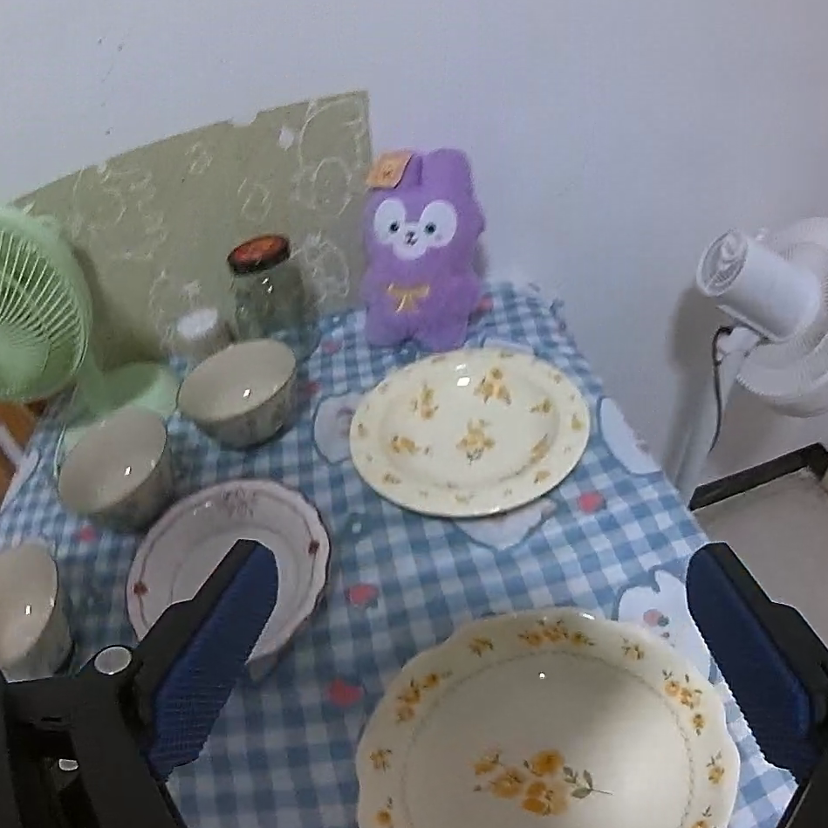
1. To pick up the purple plush toy located at 424,226, how wide is it across?
a: 21 centimetres
b: 12 centimetres
b
2. Seen from the camera, which is farther off, the purple plush toy located at 424,226 or the yellow-flower plate located at 545,766?
a: the yellow-flower plate
b: the purple plush toy
b
3. What is the true 3D distance from the yellow-flower plate located at 545,766 to the purple plush toy located at 424,226?
a: 50 centimetres
b: 109 centimetres
a
4. How far is the large yellow flower plate located at 473,431 from me, looking through this camera?
a: 50 centimetres
b: 35 centimetres
a
5. Estimate the large yellow flower plate located at 473,431's real width, not how big it looks in the image.
a: 12 centimetres
b: 21 centimetres
b
6. Camera distance of the white floor fan located at 807,293?
a: 61 centimetres
b: 103 centimetres
c: 175 centimetres
d: 296 centimetres
a
7. how far away is the large yellow flower plate located at 473,431 from the white floor fan located at 807,293
a: 48 centimetres
b: 78 centimetres
a
